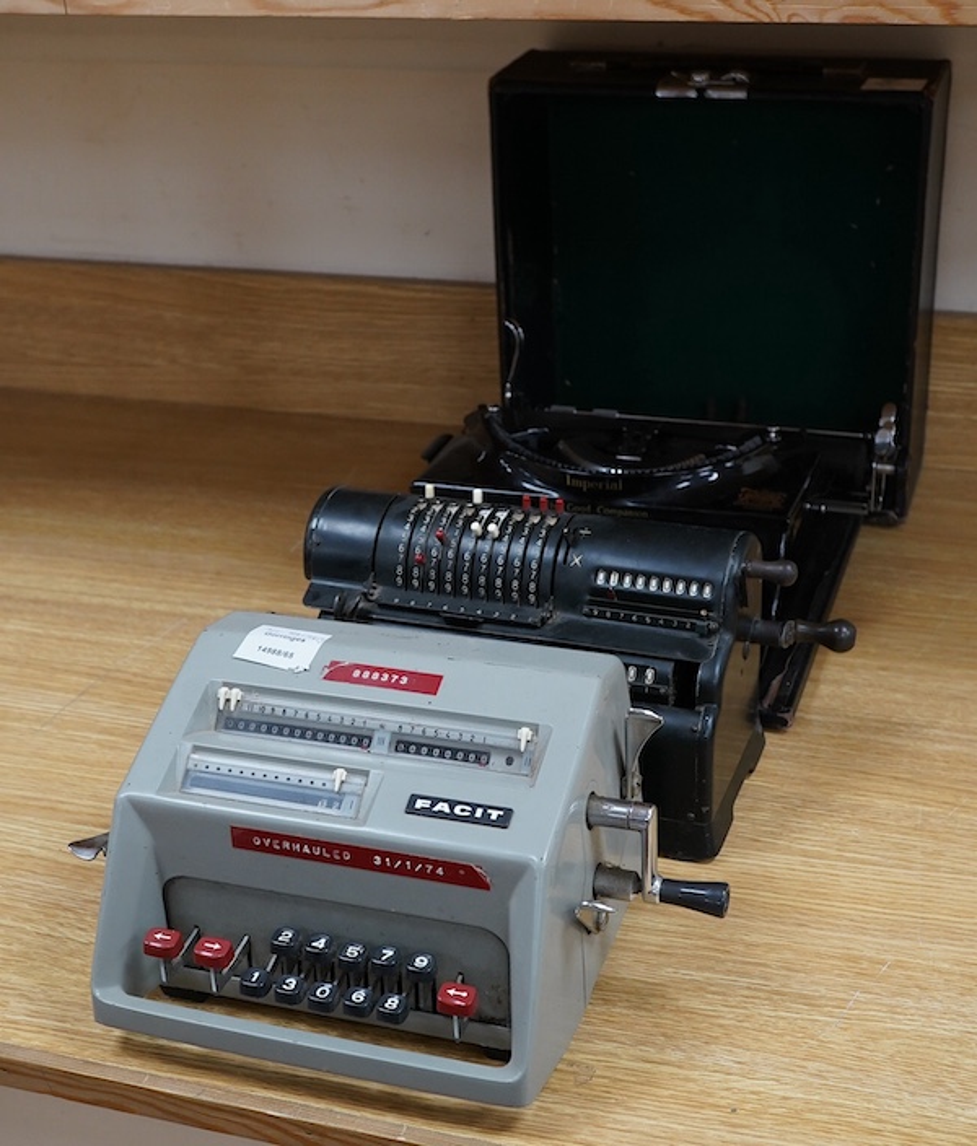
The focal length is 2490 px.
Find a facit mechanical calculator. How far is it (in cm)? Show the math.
Position in the image: (380, 853)
Edges: (106, 883), (653, 819)
Size in the image = sqrt((653 - 106)^2 + (883 - 819)^2) = 551 px
Real size: about 26.5 cm
Depth = focal length * real size / size in the image = 2490 * 26.5 / 551 = 119.8 cm
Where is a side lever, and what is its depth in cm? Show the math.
Position in the image: (648, 863)
Edges: (587, 806), (720, 918)
Size in the image = sqrt((720 - 587)^2 + (918 - 806)^2) = 174 px
Real size: about 8.5 cm
Depth = focal length * real size / size in the image = 2490 * 8.5 / 174 = 121.6 cm
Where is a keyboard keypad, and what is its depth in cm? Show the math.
Position in the image: (318, 974)
Edges: (142, 948), (477, 1000)
Size in the image = sqrt((477 - 142)^2 + (1000 - 948)^2) = 339 px
Real size: about 16.3 cm
Depth = focal length * real size / size in the image = 2490 * 16.3 / 339 = 119.7 cm
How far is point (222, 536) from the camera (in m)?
1.649
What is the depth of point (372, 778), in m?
1.190
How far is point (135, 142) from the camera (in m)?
1.808
